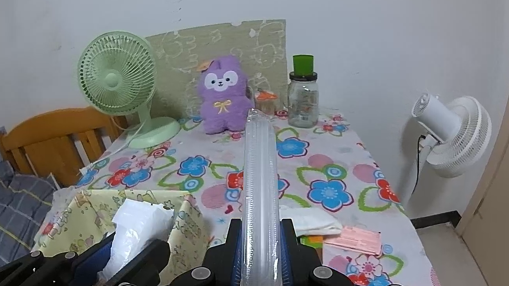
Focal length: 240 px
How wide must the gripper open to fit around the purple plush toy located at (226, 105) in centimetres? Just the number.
12.1
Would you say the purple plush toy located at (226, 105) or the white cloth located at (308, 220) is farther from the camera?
purple plush toy
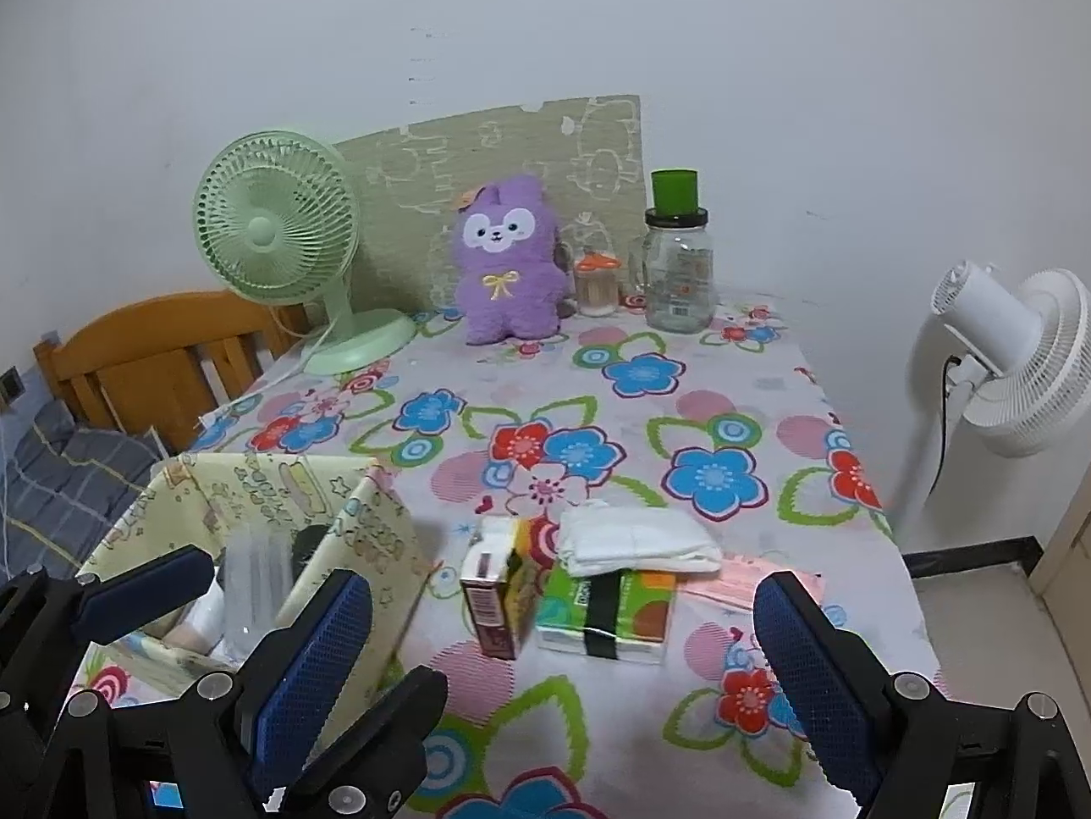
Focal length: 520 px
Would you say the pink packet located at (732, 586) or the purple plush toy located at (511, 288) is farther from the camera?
purple plush toy
